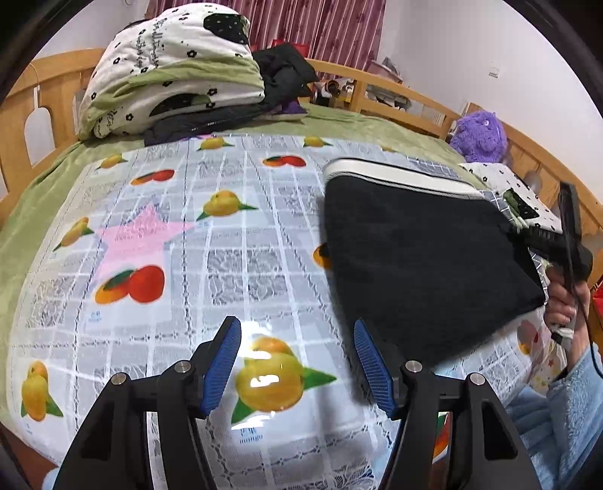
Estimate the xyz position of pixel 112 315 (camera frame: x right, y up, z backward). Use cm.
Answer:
(-17.3, -5.0, -16.3)

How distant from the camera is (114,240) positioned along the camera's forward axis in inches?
8.85

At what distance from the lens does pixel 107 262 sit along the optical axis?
20.2 cm

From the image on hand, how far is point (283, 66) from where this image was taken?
23.71 inches

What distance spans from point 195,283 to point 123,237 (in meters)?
0.133

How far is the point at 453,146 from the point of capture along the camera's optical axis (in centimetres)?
108.3

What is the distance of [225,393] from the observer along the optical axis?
147mm

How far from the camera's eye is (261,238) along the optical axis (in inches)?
10.61

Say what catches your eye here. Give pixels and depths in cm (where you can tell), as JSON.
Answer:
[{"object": "wooden rail", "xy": [377, 83], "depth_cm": 85.2}, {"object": "black pants", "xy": [422, 256]}, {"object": "purple plush toy", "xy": [481, 132]}, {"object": "fruit-print bed cover", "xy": [226, 264], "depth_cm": 23.4}]

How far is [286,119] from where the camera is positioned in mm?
664

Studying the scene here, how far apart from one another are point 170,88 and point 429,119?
1623 millimetres

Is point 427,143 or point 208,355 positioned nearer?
point 208,355

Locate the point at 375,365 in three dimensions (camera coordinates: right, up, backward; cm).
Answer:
(3.1, -4.1, -8.3)

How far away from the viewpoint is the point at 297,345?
0.186 metres

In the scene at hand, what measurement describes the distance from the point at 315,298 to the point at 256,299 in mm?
56

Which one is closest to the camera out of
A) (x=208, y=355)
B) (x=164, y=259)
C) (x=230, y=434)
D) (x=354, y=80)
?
(x=208, y=355)

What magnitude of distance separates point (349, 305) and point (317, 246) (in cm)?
9.6

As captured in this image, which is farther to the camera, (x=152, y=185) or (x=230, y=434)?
(x=152, y=185)
